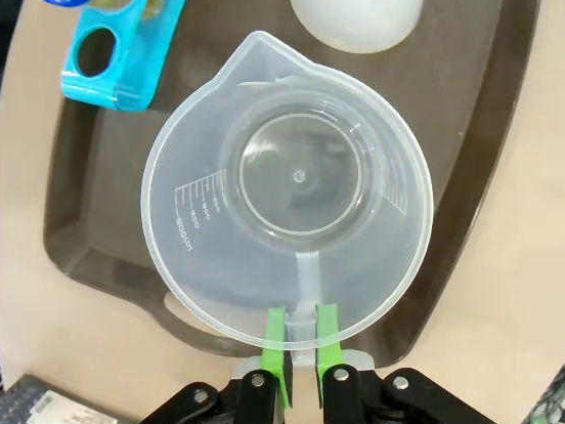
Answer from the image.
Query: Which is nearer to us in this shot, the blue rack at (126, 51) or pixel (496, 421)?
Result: The blue rack at (126, 51)
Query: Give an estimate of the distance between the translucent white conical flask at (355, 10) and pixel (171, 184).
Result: 12.8 cm
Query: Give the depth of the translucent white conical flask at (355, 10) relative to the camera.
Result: 16.9 cm
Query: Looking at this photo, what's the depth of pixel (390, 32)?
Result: 19.7 cm
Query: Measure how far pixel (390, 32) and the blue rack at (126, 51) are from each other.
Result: 15.0 cm
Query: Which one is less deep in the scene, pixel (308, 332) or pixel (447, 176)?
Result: Pixel (308, 332)
